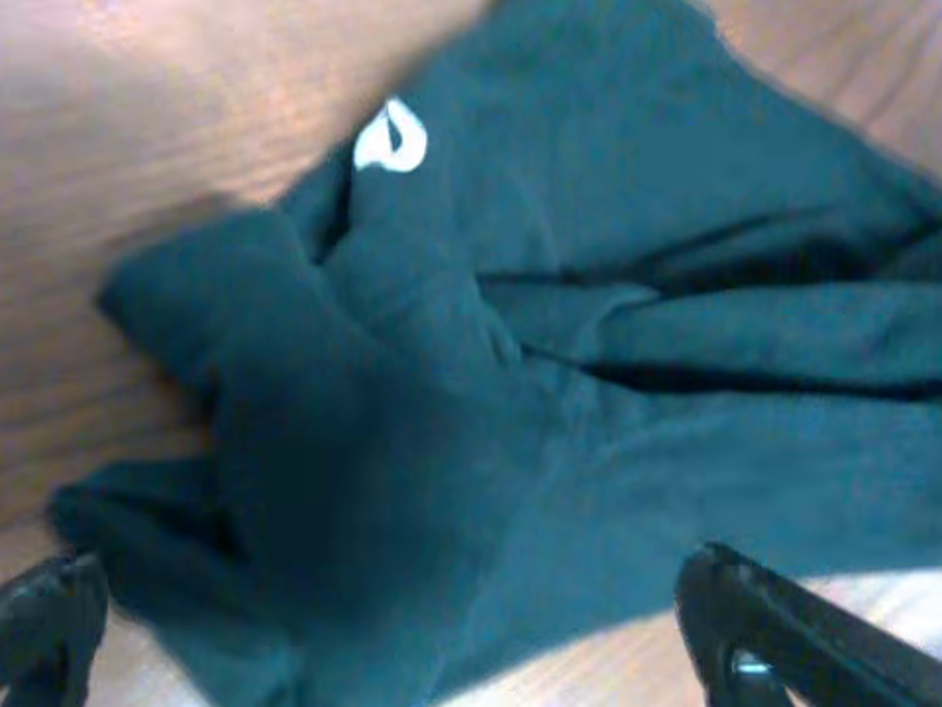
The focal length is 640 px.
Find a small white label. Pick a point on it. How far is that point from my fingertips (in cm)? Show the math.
Where the fingertips would meet: at (389, 580), depth ≈ 9.5 cm
Small white label: at (391, 138), depth ≈ 20.3 cm
Ahead = object depth - fingertip depth = 20.3 - 9.5 = 10.8 cm
Right of the fingertips ≈ 0.0 cm
Down from the fingertips ≈ -10.3 cm
Total distance = √(ahead² + right² + down²) = √(10.8² + 0.0² + (-10.3)²) = 14.9 cm
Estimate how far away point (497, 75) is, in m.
0.250
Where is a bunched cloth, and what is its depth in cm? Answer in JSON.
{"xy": [354, 452], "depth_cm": 16.9}
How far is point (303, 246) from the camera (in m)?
0.202
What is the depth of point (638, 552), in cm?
19.8
